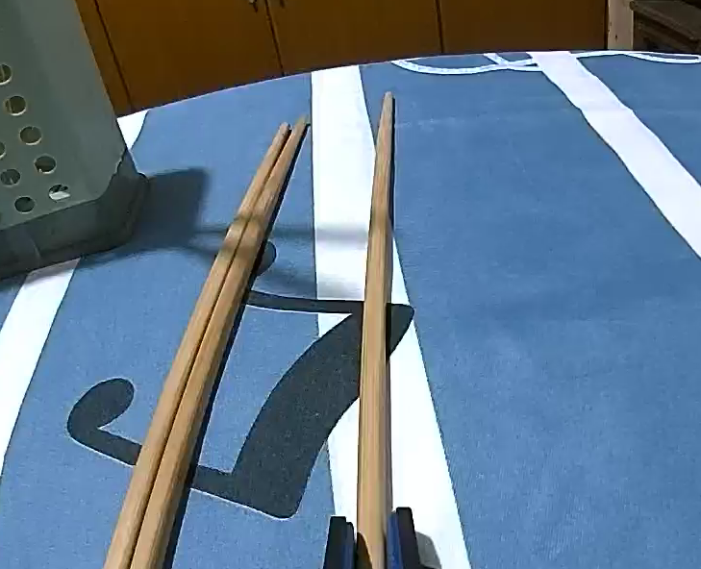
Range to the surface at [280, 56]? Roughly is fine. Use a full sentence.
From where the picture was taken, the surface at [280, 56] is about 132 cm away.
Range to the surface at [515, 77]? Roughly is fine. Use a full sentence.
From where the picture was taken, the surface at [515, 77] is about 31 cm away.
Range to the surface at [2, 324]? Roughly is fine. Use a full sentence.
From where the picture was taken, the surface at [2, 324] is about 21 cm away.
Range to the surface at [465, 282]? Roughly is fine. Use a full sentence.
From where the picture was taken, the surface at [465, 282] is about 18 cm away.
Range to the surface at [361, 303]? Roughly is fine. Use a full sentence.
From where the picture was taken, the surface at [361, 303] is about 18 cm away.
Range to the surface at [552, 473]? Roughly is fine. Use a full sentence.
From where the picture was taken, the surface at [552, 473] is about 13 cm away.
